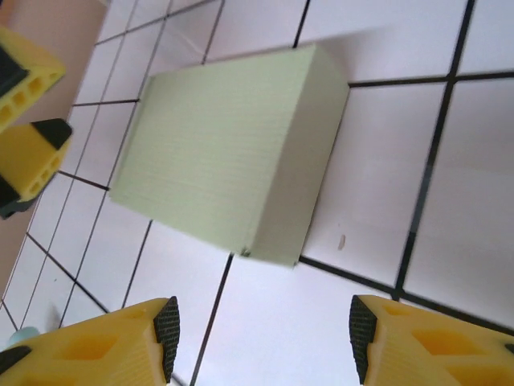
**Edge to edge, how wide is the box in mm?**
about 102 millimeters

